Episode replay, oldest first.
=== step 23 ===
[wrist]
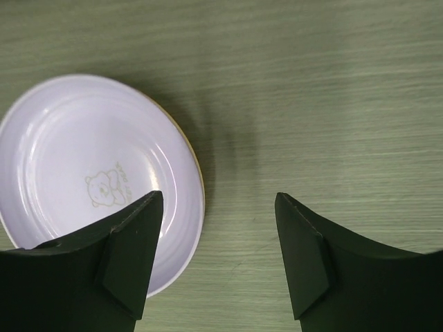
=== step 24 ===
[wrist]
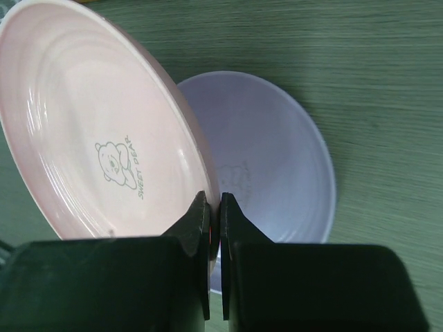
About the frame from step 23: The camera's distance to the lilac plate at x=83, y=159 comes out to 24.2cm.
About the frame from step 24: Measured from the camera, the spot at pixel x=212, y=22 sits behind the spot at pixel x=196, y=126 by 14.1cm.
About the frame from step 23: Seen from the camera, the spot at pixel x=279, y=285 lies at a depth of 25.2cm.
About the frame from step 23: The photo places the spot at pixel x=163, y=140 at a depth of 22.0cm.
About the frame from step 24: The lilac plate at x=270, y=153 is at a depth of 23.2cm.
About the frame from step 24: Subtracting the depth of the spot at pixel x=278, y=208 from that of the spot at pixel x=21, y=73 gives -5.5cm.
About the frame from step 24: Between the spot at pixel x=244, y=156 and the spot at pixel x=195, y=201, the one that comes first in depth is the spot at pixel x=195, y=201.
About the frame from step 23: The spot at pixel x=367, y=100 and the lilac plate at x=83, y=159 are 24.7cm apart.
